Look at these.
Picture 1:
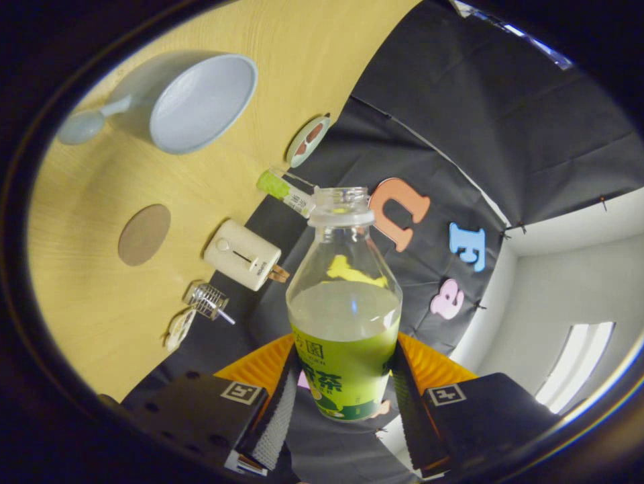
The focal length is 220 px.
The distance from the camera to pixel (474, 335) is 124.1 cm.
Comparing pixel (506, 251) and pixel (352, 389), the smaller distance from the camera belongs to pixel (352, 389).
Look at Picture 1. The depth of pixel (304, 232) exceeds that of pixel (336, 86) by 29.9 cm.
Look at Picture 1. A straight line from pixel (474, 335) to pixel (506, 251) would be 90.1 cm long.
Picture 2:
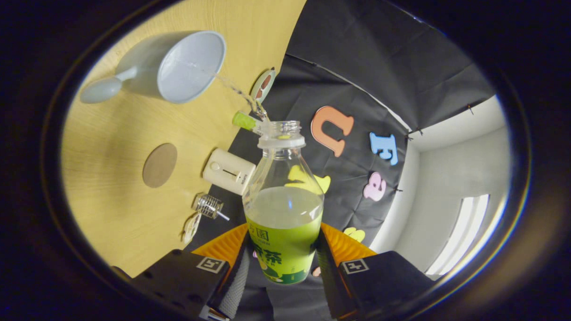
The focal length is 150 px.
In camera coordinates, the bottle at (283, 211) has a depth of 9.2 cm.
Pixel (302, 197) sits 9.7 cm from the camera.
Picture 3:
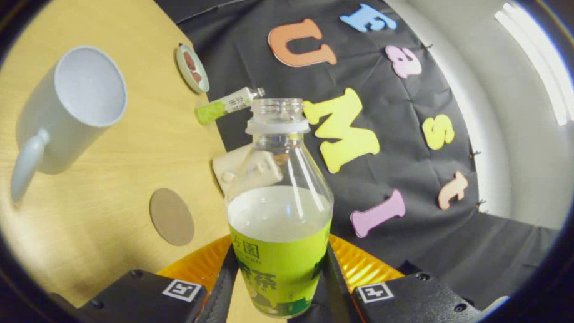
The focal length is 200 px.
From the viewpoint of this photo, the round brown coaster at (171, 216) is 28.8 cm away.
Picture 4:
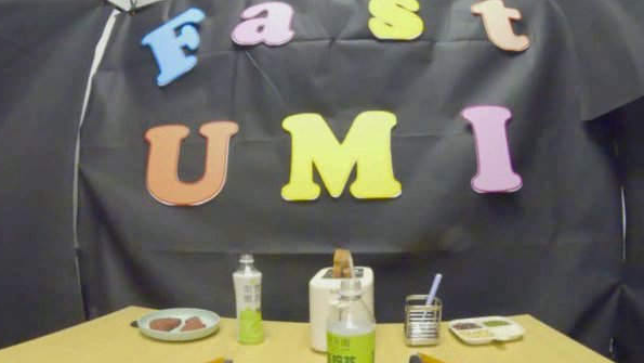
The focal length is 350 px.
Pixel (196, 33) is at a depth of 113.1 cm.
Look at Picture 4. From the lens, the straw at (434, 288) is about 70.6 cm away.
